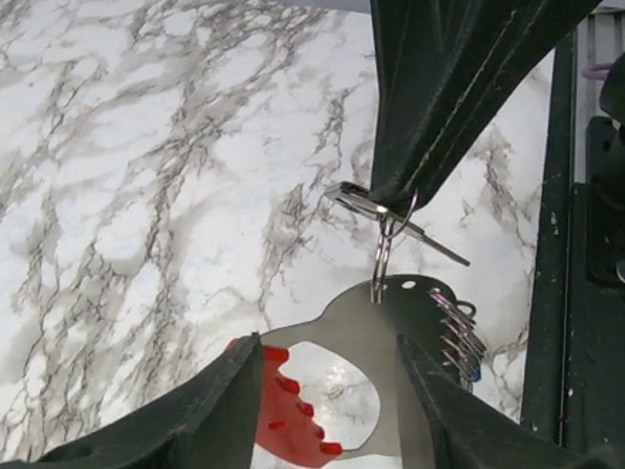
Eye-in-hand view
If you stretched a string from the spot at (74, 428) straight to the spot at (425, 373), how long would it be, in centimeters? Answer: 32.7 cm
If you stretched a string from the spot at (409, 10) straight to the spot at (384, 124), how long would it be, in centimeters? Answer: 3.2 cm
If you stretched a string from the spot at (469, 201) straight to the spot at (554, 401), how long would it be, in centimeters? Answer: 18.6 cm
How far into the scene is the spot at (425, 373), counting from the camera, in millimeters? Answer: 114 mm
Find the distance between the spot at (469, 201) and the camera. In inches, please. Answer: 18.8 in
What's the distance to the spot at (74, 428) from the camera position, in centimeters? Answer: 36.7 cm
